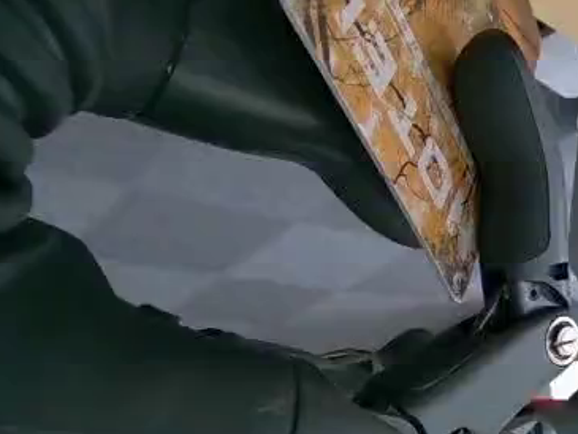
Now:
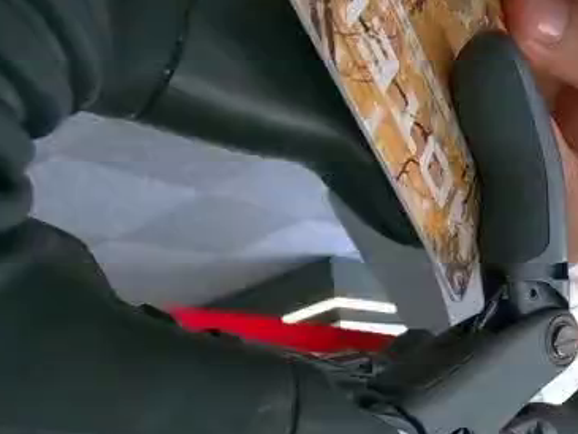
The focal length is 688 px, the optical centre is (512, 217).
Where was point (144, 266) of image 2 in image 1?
[365, 312]
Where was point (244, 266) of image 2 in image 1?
[451, 308]
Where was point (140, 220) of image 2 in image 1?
[363, 273]
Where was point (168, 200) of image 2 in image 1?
[388, 253]
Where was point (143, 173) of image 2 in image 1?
[369, 231]
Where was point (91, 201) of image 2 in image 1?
[323, 259]
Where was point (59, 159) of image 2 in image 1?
[300, 225]
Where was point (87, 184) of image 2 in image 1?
[322, 244]
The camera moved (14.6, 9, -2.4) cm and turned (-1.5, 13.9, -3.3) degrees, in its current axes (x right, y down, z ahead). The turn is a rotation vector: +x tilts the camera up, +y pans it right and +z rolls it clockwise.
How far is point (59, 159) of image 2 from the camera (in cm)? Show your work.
Match in image 1: (300, 225)
Lens distortion: too large to triangulate
Depth by eye ≈ 204.6 cm
